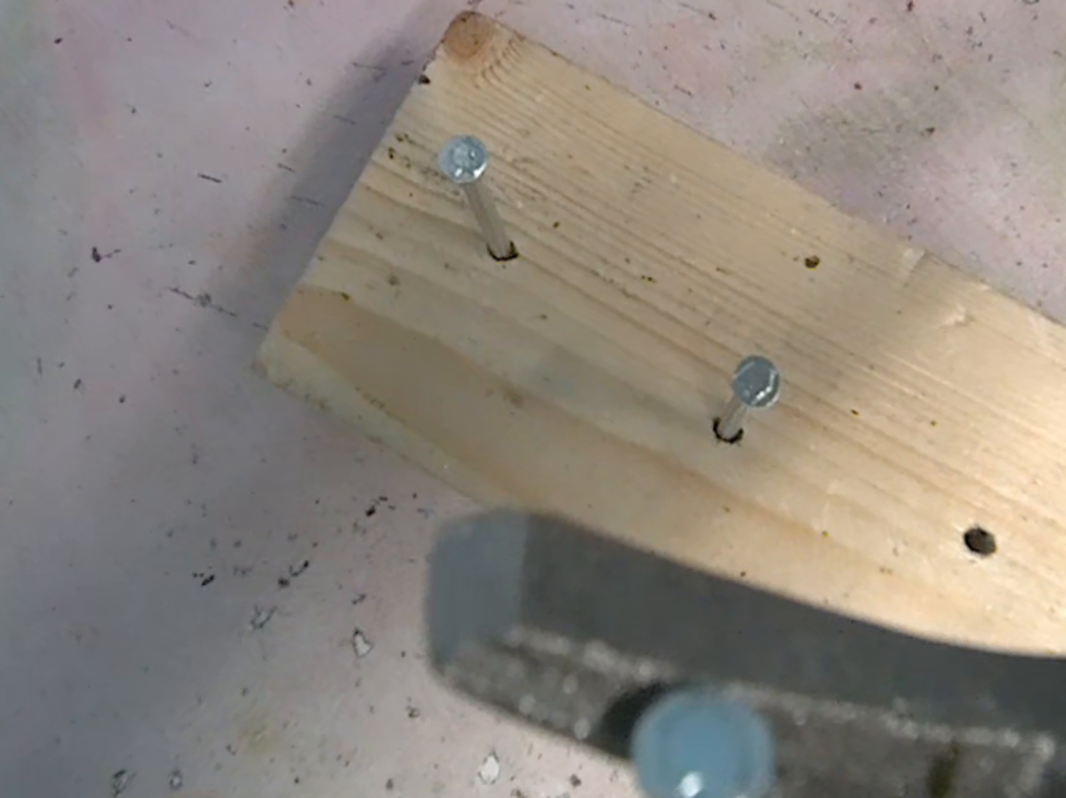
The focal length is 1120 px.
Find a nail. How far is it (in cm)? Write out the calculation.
Pixel: (461, 165)
Opposite edges: (452, 139), (512, 258)
Size in pixels = sqrt((512 - 452)^2 + (258 - 139)^2) = 133 px
True size ≈ 2.4 cm
Depth = focal length * true size / size in pixels = 1120 * 2.4 / 133 = 20.2 cm
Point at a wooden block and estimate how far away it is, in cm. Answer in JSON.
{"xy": [982, 482], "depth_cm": 20.1}
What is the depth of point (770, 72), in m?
0.259
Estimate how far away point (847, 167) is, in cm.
25.5
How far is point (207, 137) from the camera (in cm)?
25.3
